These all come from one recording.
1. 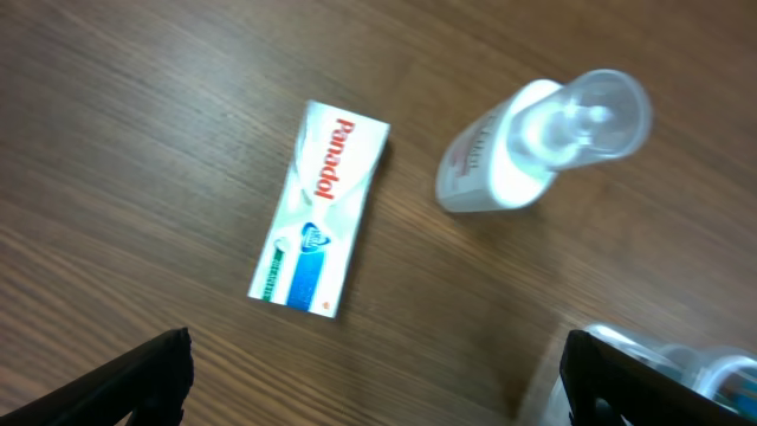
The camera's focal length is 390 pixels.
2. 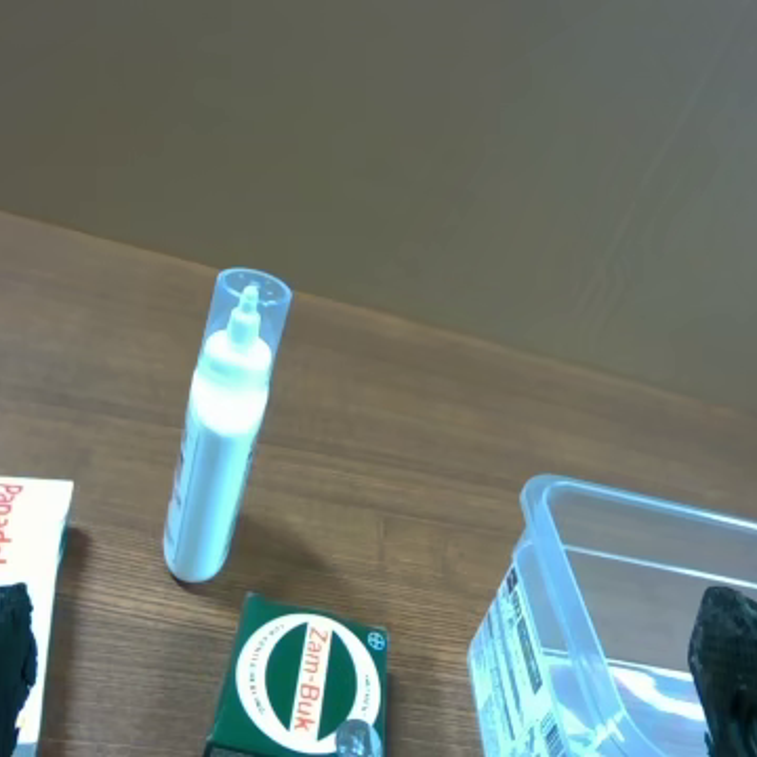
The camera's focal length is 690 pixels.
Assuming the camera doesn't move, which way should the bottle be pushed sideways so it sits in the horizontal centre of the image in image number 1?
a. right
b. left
b
